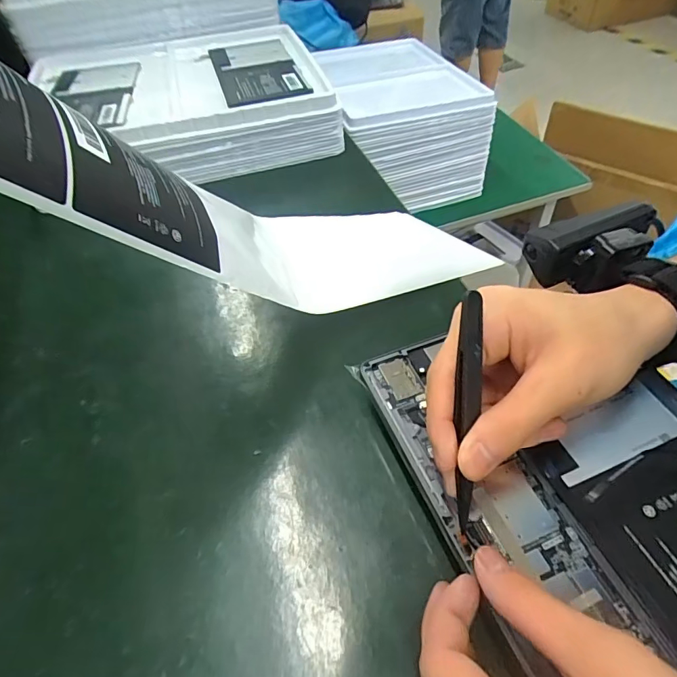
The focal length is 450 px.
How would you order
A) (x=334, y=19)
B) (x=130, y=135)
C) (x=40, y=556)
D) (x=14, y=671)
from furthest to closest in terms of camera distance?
(x=334, y=19), (x=130, y=135), (x=40, y=556), (x=14, y=671)

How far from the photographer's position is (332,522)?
0.842 feet

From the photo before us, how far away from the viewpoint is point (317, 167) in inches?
19.90

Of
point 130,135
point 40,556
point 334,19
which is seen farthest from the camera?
point 334,19

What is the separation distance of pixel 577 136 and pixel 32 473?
1231 mm

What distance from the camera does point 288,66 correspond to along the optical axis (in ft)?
1.698

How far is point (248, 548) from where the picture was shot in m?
0.250

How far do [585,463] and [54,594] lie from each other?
0.293 metres

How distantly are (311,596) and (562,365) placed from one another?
0.170 metres

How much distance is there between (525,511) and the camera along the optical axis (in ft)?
0.758

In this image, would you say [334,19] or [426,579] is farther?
[334,19]

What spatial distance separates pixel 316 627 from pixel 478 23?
1846 millimetres

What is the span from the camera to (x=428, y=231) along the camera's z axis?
414 mm

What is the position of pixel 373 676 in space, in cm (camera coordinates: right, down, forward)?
(1.6, 15.8, 21.1)

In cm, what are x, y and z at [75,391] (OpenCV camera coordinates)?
(-18.7, 3.8, 32.2)

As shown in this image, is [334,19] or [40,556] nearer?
[40,556]

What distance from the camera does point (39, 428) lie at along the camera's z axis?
303 mm

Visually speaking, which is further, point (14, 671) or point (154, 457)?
point (154, 457)

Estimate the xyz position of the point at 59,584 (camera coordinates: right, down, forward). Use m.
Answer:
(-0.151, 0.133, 0.245)

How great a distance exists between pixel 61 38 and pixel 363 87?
0.436 metres

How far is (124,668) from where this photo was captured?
0.717 ft

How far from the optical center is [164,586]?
24.1 cm

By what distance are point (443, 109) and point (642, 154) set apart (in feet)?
2.222
